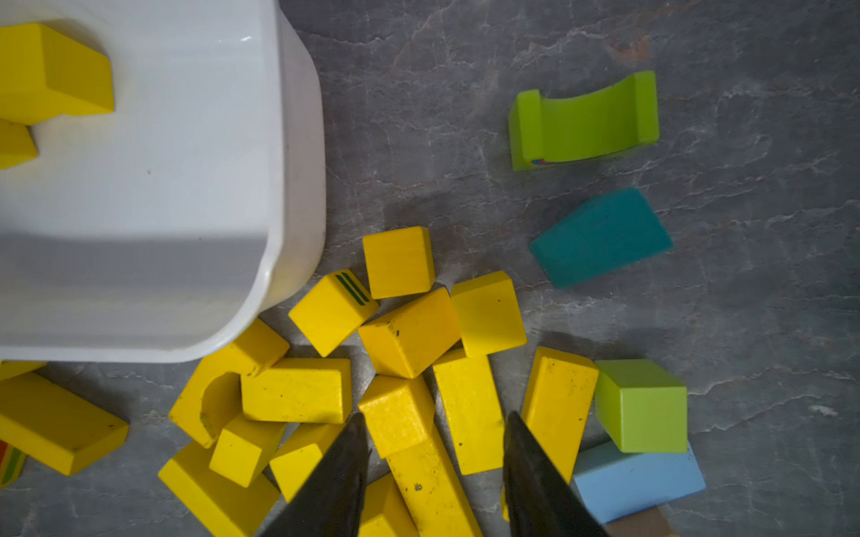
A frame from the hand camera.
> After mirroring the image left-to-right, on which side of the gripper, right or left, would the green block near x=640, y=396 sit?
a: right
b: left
b
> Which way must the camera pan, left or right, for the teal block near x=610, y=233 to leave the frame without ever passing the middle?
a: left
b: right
a
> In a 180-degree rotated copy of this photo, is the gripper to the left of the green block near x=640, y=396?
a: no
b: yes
a
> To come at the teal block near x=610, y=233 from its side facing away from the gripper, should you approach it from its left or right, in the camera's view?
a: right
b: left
a
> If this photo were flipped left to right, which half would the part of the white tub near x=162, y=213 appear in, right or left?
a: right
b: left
a
